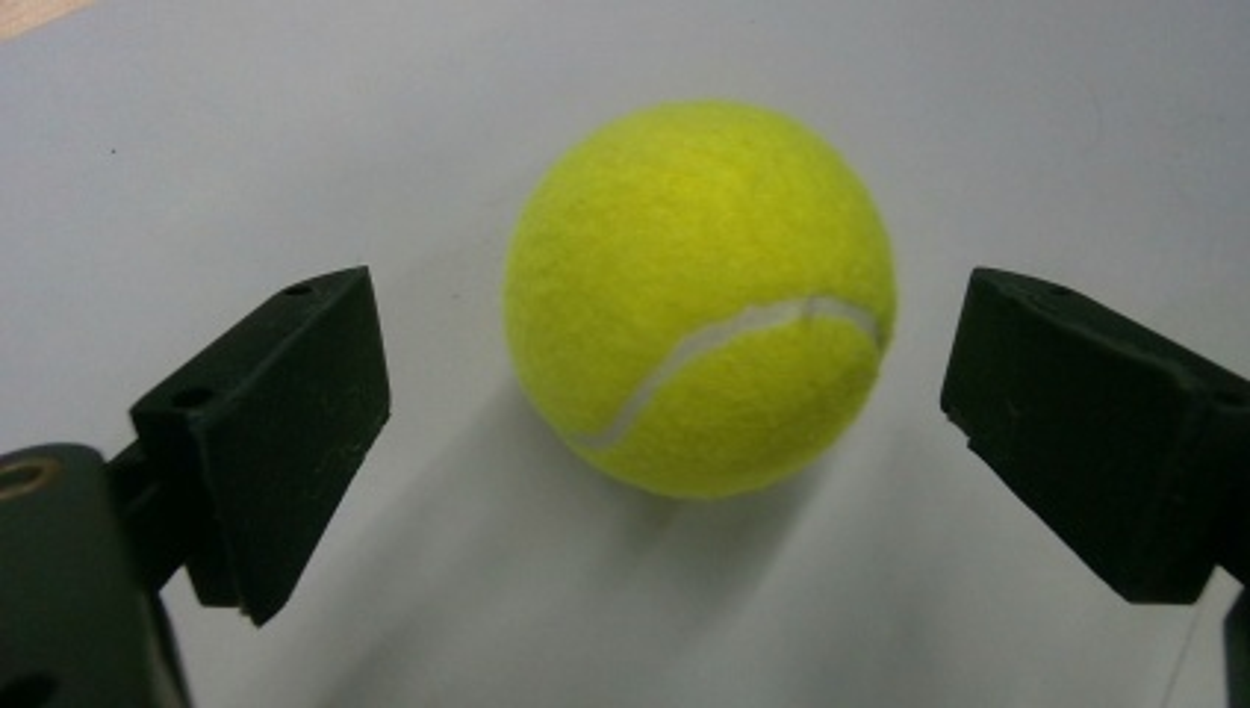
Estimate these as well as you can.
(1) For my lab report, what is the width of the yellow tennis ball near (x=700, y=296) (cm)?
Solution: around 5.9 cm
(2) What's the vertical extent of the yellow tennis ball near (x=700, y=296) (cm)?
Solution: around 6.6 cm
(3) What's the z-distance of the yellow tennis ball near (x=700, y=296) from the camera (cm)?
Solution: around 8.2 cm
